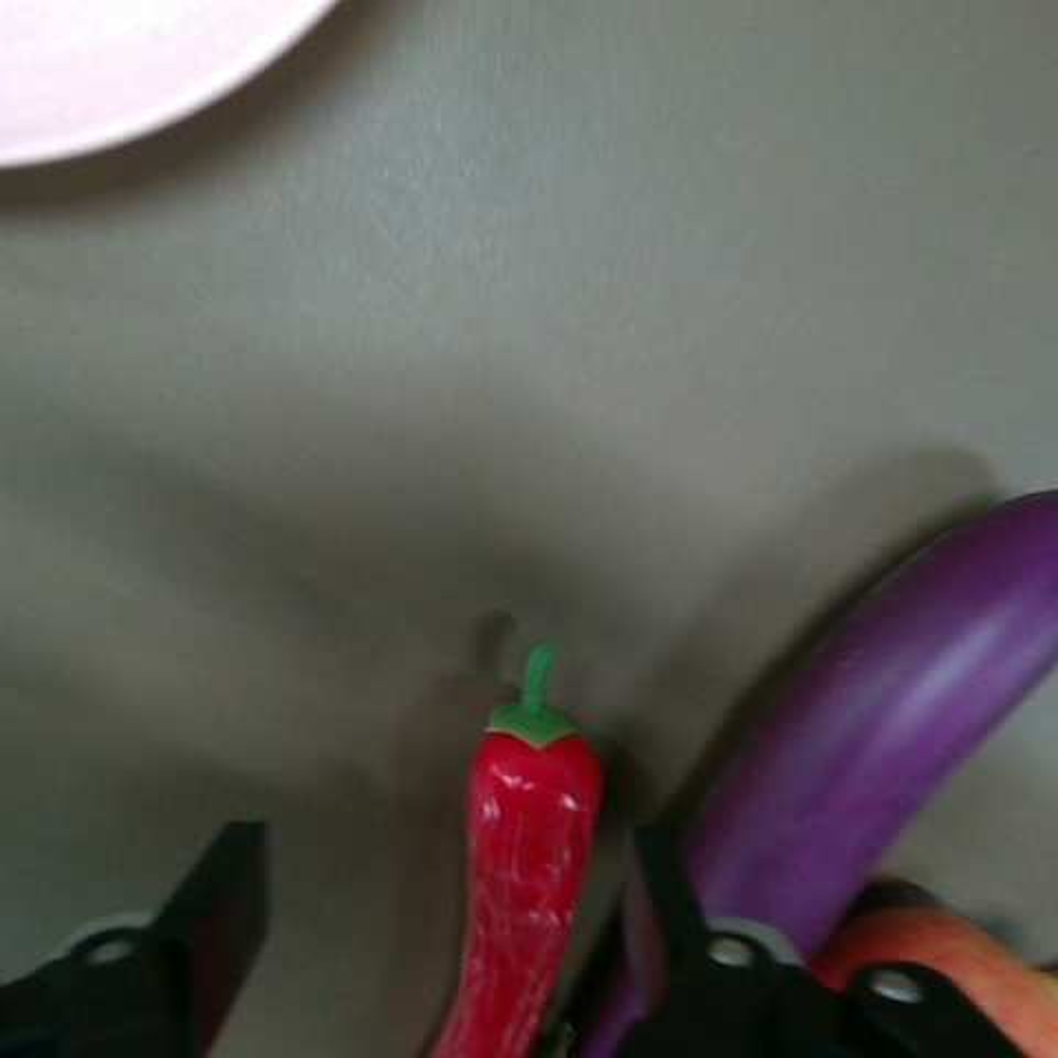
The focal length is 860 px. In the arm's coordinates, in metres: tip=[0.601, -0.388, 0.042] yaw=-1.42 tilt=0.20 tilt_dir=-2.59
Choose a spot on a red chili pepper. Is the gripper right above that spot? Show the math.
Red chili pepper: at (534, 776)
Spot straight below the gripper: (442, 732)
Gap right in the picture: about 0.021 m
Gap up in the picture: about -0.001 m
Picture right, in the arm's axes = (cos(yaw), sin(yaw)) = (cos(-1.42), sin(-1.42)) = (0.150, -0.989)
Picture up, in the arm's axes = (-sin(yaw), cos(yaw)) = (0.989, 0.150)
Move = gap right * picture right + gap up * picture up = 0.021 * (0.150, -0.989) + (-0.001) * (0.989, 0.150) = (0.002, -0.021) m
Target = tip + move = (0.601, -0.388) + (0.002, -0.021) = (0.603, -0.409) m
Length of the move = sqrt(0.002^2 + (-0.021)^2) = 0.021 m
Lined up (within 0.02 m)? 0.021 >= 0.02, so no
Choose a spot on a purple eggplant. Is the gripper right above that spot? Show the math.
Purple eggplant: at (951, 640)
Spot straight below the gripper: (442, 732)
Gap right in the picture: about 0.113 m
Gap up in the picture: about 0.030 m
Picture right, in the arm's axes = (cos(yaw), sin(yaw)) = (cos(-1.42), sin(-1.42)) = (0.150, -0.989)
Picture up, in the arm's axes = (-sin(yaw), cos(yaw)) = (0.989, 0.150)
Move = gap right * picture right + gap up * picture up = 0.113 * (0.150, -0.989) + 0.030 * (0.989, 0.150) = (0.047, -0.107) m
Target = tip + move = (0.601, -0.388) + (0.047, -0.107) = (0.648, -0.495) m
Length of the move = sqrt(0.047^2 + (-0.107)^2) = 0.117 m
Lined up (within 0.02 m)? 0.117 >= 0.02, so no
